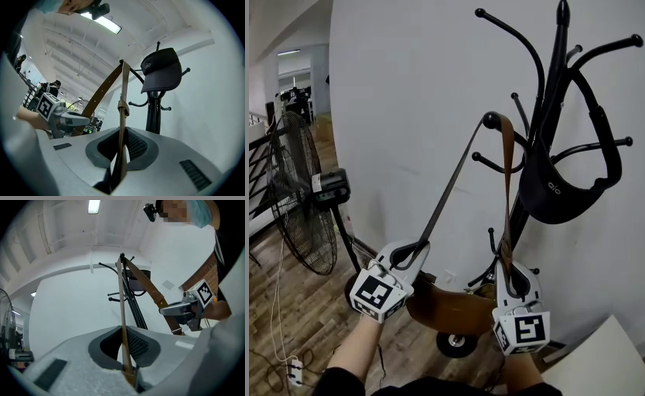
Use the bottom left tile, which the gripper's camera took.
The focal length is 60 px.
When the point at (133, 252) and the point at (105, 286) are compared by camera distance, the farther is the point at (133, 252).
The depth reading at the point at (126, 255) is 125 cm.
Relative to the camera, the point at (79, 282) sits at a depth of 68 cm.
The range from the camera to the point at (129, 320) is 58 cm.
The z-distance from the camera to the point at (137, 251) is 160 cm.
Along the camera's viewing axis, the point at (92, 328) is 46 cm out.
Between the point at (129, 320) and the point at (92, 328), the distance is 37 cm.
